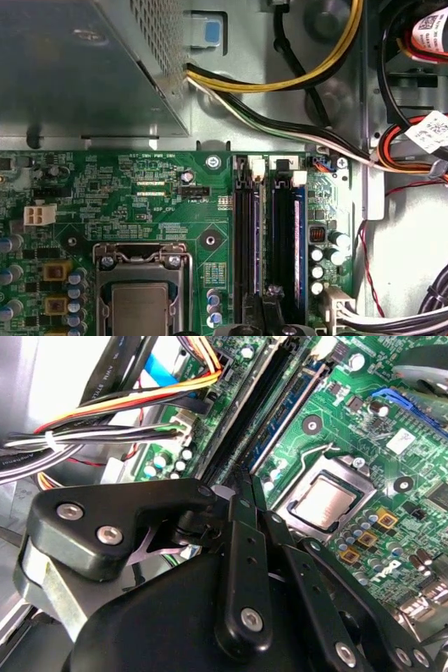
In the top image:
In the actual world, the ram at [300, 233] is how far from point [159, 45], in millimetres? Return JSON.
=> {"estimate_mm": 113}
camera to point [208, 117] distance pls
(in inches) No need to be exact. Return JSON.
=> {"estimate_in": 8}
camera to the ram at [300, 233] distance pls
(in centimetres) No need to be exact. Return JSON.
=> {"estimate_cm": 17}
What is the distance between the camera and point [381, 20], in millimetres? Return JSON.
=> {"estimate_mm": 193}
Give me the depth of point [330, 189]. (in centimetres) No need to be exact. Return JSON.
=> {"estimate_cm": 19}
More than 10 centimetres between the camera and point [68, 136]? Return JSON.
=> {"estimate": true}
